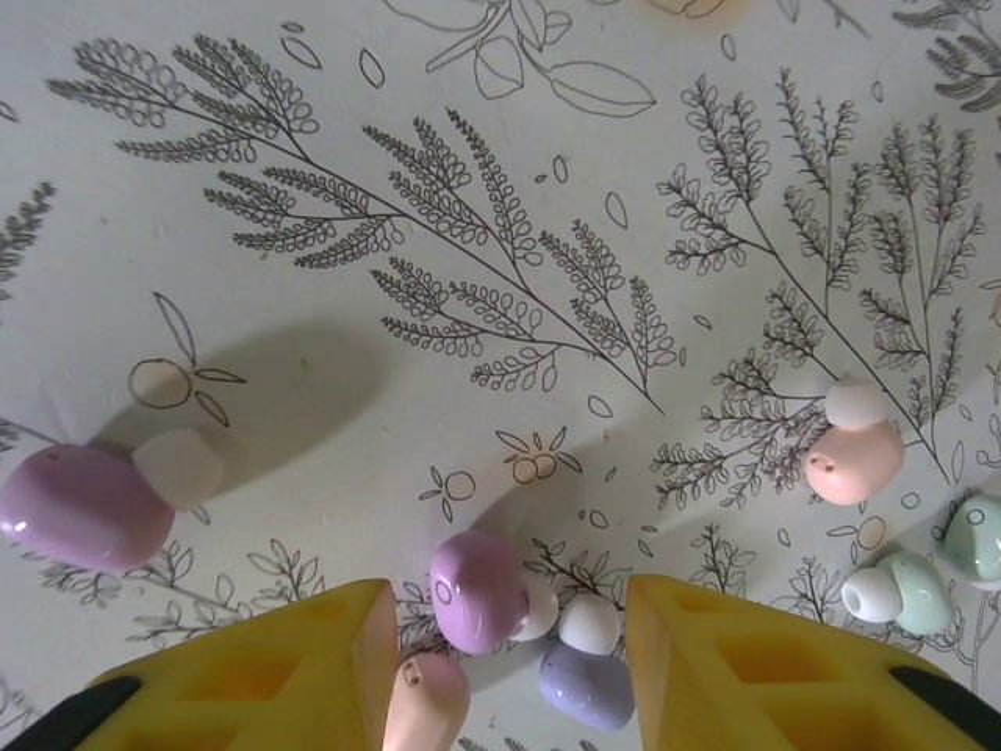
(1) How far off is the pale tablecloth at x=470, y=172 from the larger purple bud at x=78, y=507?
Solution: 8 cm
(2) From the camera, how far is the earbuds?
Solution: 10 cm
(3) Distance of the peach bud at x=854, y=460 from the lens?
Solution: 13 cm
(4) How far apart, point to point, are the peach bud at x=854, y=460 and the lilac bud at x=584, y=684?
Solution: 7 cm
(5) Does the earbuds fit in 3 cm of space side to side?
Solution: yep
